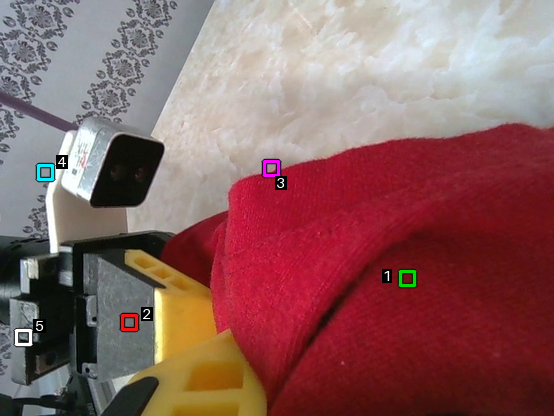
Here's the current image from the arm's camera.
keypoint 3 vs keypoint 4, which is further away Looks like keypoint 4.
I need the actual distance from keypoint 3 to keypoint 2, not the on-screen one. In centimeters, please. About 21.2 cm apart.
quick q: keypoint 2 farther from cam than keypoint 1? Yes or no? Yes.
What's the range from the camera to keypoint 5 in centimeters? Somewhere near 15.5 cm.
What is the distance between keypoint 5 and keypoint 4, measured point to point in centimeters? Roughly 51.8 cm.
